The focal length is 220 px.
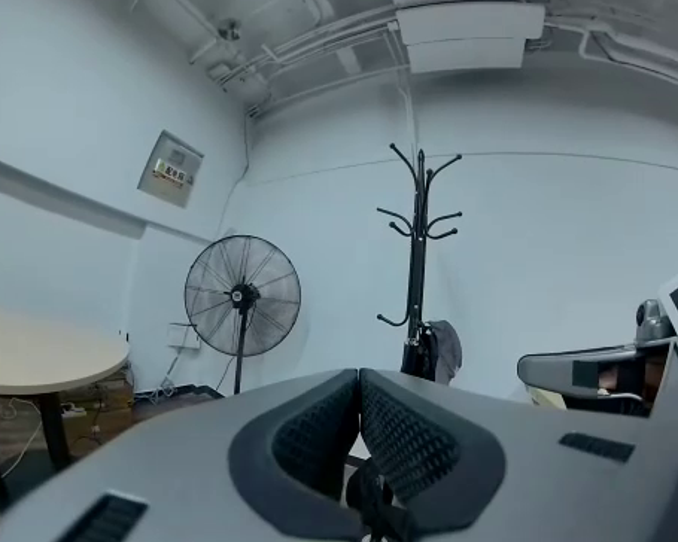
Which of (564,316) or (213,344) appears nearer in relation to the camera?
(564,316)

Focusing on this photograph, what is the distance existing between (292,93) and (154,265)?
2526 mm

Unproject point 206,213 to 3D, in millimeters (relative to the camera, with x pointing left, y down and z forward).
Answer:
(1422, -596, 2225)

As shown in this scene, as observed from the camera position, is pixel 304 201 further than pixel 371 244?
Yes

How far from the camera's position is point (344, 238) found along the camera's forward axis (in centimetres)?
173.9

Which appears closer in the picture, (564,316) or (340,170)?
(564,316)

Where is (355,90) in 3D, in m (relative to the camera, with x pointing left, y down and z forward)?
(-0.146, -1.983, 2.065)

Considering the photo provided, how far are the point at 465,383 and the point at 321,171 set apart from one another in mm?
2034

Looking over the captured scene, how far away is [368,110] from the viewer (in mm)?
1925

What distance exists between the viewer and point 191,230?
208.4 centimetres

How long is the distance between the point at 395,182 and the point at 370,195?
0.739 feet

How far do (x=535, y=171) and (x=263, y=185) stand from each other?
8.260ft

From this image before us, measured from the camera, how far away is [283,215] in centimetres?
209.1

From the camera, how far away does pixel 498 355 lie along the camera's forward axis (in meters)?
1.121

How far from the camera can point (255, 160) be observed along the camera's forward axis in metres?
2.537

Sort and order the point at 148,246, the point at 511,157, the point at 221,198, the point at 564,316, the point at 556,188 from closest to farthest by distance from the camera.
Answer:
the point at 564,316 < the point at 556,188 < the point at 511,157 < the point at 148,246 < the point at 221,198

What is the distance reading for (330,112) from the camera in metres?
2.150

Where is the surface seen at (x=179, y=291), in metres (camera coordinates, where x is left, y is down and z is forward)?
(1.586, 0.212, 2.043)

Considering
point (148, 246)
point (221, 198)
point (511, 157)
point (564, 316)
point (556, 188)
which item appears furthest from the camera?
point (221, 198)

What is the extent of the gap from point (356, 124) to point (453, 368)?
217.4 centimetres

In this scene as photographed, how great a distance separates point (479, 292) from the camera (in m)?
1.246

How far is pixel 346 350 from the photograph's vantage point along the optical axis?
1548mm

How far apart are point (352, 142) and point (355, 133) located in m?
0.113
